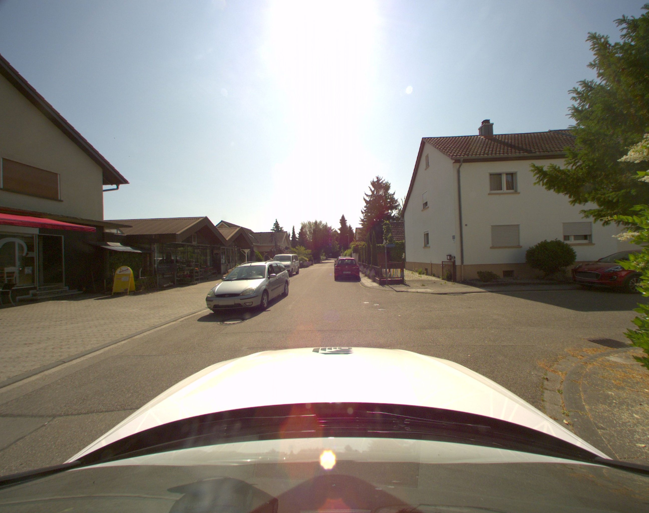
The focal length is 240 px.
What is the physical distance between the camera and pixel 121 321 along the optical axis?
683 cm

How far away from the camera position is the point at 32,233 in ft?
33.6

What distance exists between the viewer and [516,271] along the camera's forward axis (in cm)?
1282

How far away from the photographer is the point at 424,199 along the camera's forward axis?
17.3 meters

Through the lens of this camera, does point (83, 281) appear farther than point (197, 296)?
Yes

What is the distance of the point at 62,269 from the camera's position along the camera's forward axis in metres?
11.5

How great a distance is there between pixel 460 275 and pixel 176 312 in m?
12.9

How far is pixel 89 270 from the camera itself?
1253cm

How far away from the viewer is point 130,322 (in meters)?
6.68

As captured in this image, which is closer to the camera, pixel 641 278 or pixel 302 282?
pixel 641 278

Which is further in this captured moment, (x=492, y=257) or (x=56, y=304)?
(x=492, y=257)

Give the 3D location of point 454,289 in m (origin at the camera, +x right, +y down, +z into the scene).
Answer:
(5.44, 1.47, 10.54)

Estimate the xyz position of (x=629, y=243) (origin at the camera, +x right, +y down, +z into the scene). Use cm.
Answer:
(273, -10, 221)

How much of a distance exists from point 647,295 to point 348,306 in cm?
620

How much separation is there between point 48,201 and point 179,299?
24.8 ft

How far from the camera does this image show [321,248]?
67.8 m

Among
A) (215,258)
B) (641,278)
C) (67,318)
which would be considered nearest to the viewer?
(641,278)

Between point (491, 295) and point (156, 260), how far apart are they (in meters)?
17.8

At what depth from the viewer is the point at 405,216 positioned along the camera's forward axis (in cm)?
2214

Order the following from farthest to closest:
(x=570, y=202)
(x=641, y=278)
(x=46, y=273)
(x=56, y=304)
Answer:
1. (x=46, y=273)
2. (x=56, y=304)
3. (x=570, y=202)
4. (x=641, y=278)

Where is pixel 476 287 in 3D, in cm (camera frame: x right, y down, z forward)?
(651, 143, 1076)

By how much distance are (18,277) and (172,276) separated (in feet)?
22.0

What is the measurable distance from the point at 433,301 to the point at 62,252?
16.6 meters
